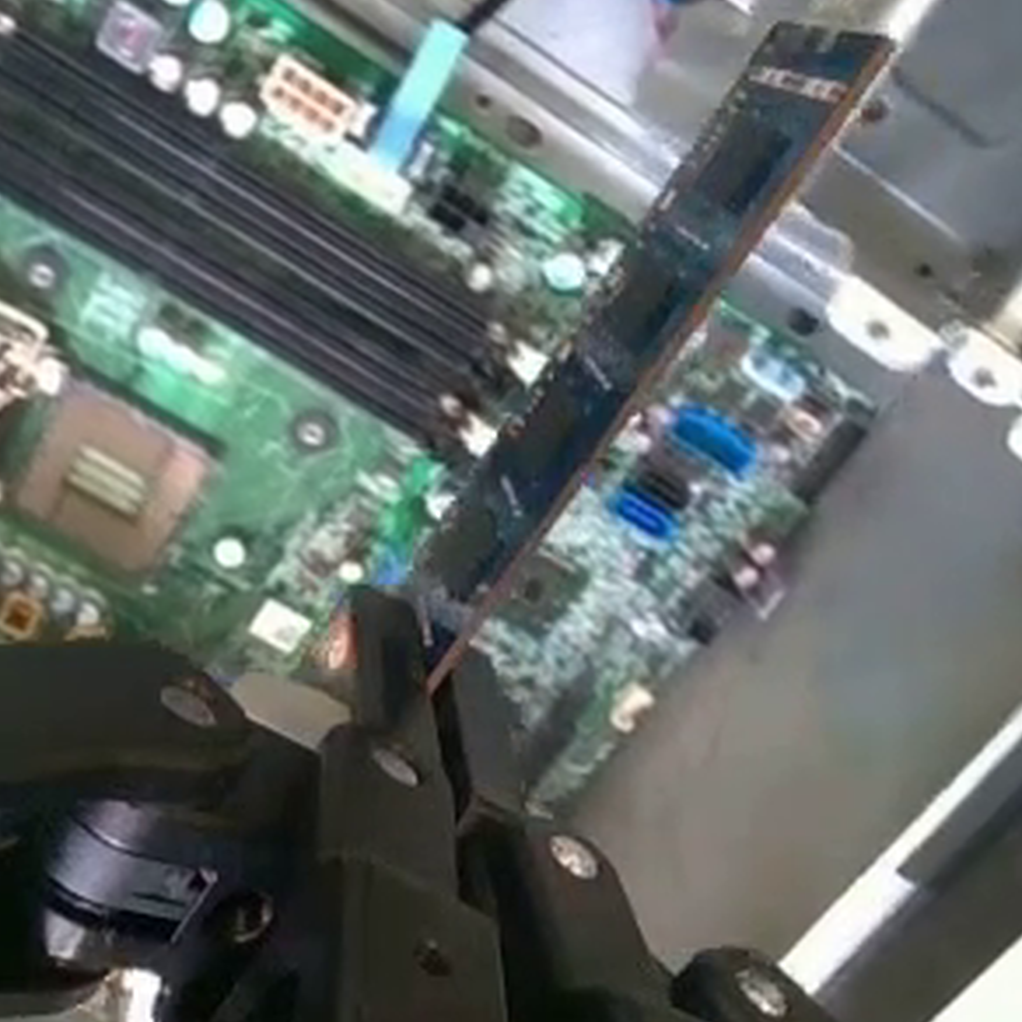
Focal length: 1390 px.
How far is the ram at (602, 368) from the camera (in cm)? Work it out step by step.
Physical size ≈ 6.7 cm
Opposite edges: (449, 588), (841, 29)
Apparent size = √((841 − 449)² + (588 − 29)²) = 683 px
Distance = focal length × physical size ÷ apparent size = 1390 × 6.7 ÷ 683 = 13.6 cm
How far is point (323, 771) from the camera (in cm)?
11.7
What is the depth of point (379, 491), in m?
0.357
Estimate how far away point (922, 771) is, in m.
0.272
